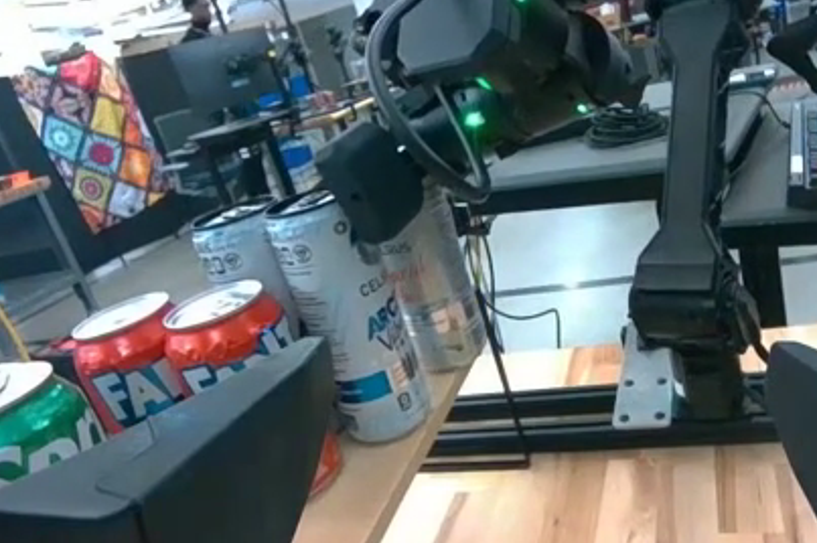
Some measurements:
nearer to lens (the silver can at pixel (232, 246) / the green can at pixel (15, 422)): green can
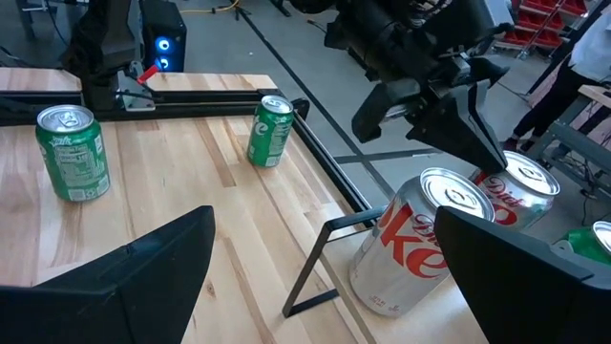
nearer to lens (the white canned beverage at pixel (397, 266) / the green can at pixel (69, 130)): white canned beverage
